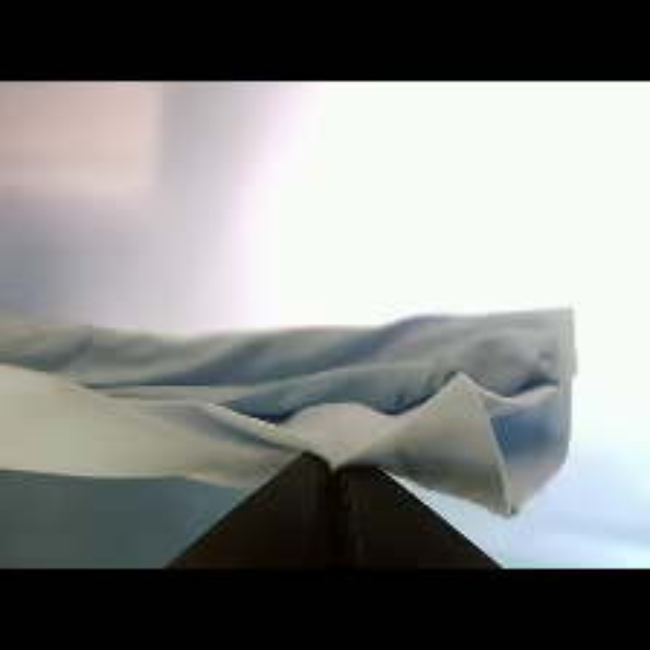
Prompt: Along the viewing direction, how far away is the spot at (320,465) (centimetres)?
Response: ~14.6 centimetres

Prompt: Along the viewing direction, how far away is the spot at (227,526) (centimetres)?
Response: ~11.4 centimetres

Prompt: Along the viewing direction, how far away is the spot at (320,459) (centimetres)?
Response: ~15.1 centimetres

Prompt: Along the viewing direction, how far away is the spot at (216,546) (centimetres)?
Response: ~10.5 centimetres

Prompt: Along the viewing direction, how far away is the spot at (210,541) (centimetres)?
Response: ~10.8 centimetres

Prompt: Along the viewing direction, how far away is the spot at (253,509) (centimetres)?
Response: ~12.1 centimetres

